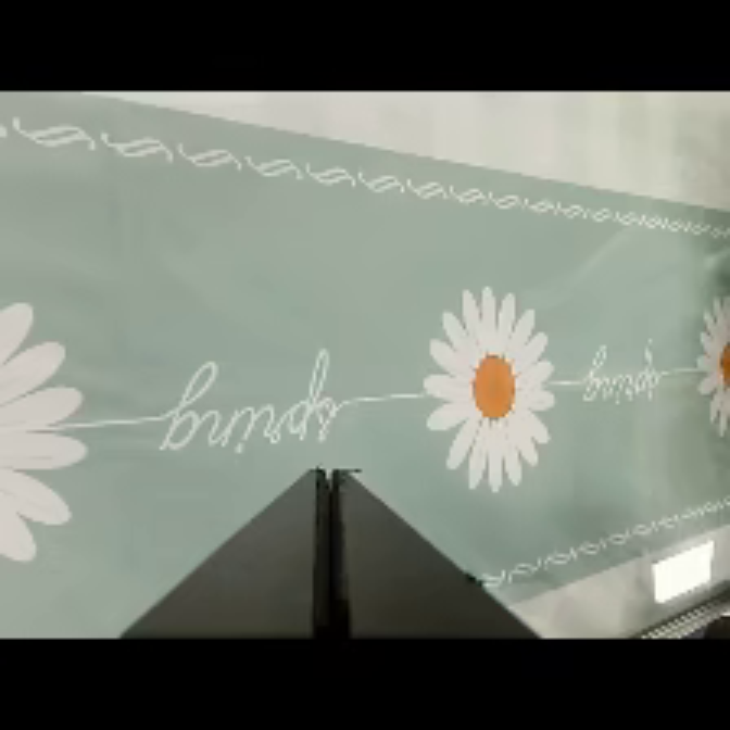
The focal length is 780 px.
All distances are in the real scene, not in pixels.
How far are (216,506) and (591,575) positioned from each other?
30.2cm

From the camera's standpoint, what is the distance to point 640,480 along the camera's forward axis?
0.579 m

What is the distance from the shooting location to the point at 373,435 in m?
0.410

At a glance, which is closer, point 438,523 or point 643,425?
point 438,523

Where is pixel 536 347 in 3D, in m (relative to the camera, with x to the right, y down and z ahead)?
(0.126, -0.020, 0.504)

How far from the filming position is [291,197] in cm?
38.2

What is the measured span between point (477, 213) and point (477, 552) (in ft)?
0.662

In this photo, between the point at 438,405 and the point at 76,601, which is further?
the point at 438,405

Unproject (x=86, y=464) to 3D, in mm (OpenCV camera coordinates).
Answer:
(-101, 35, 312)

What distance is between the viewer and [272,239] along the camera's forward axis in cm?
37.3

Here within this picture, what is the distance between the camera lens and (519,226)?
497 mm

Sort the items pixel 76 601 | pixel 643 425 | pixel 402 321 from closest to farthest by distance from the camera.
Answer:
1. pixel 76 601
2. pixel 402 321
3. pixel 643 425

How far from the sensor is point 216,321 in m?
0.352

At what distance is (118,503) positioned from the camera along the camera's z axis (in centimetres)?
32.0

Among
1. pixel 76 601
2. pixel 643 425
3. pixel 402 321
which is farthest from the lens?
pixel 643 425

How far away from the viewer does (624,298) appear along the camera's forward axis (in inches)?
22.55

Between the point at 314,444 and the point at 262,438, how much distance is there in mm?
31

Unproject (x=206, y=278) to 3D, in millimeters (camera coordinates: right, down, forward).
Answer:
(-59, -44, 350)

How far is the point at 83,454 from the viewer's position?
31.1 centimetres

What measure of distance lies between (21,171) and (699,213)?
550 millimetres

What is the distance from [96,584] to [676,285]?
50.4 cm

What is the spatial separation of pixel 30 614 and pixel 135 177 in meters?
0.180
